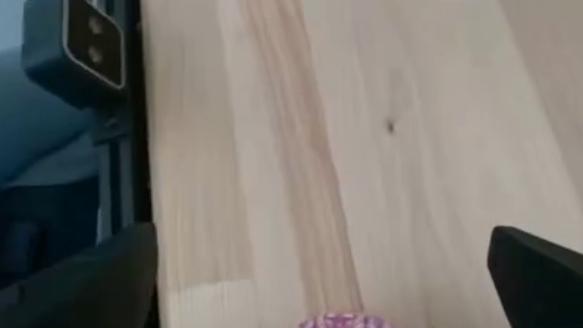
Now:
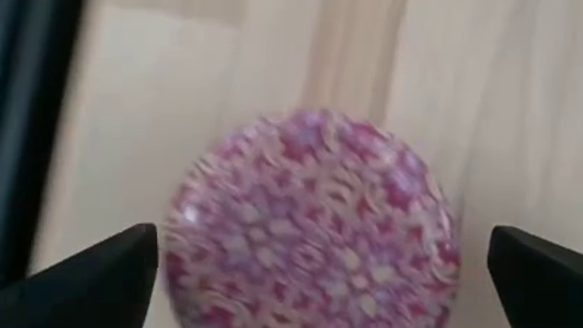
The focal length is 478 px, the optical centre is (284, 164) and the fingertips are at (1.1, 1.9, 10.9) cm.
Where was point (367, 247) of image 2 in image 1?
out of view
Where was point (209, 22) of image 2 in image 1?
[234, 279]
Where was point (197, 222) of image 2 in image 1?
out of view
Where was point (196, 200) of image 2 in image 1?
out of view
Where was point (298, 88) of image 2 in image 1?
[304, 298]
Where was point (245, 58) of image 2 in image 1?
[264, 292]
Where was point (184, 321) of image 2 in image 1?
out of view
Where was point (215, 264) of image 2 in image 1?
out of view
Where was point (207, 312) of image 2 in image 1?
out of view
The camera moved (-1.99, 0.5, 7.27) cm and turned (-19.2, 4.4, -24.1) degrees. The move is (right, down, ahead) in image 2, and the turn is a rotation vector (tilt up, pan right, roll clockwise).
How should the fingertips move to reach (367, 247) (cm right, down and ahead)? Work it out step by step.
Match in image 1: out of view, so can't triangulate
Depth by eye ≈ 8.7 cm
Right of the camera = (x - centre x) · depth / focal length = (367 - 284) · 8.7 / 478 = 1.5 cm
Down from the camera = (y - centre y) · depth / focal length = (247 - 164) · 8.7 / 478 = 1.5 cm
Offset = (right, down, depth) - fingertips = (1.5, 1.5, 8.7) - (1.1, 1.9, 10.9) = (0.4, -0.4, -2.2) cm
Is that point where the fingertips would close? maybe
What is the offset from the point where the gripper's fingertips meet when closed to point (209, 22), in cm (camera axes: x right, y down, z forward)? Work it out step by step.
Match in image 1: (234, 279)
Lens distortion: small
Corrected for the turn = (234, 279) rotated by (19.2, -4.4, 24.1) degrees = (189, 83)
Shift in y = 83 - 22 = 61 px
Pixels from centre = 83 - 164 = -81 px
Depth = (focal length · move down - pixels from centre · move ahead) / shift = (478 · 0.5 - (-81) · 7.27) / 61 = (239 - (-588.87)) / 61 = 827.87 / 61 = 13.6 cm
Right of the camera = (x - centre x) · depth / focal length = (209 - 284) · 13.6 / 478 = -2.1 cm
Down from the camera = (y - centre y) · depth / focal length = (22 - 164) · 13.6 / 478 = -4.0 cm
Offset = (right, down, depth) - fingertips = (-2.1, -4.0, 13.6) - (1.1, 1.9, 10.9) = (-3.2, -5.9, 2.7) cm
Is that point where the fingertips would close? no
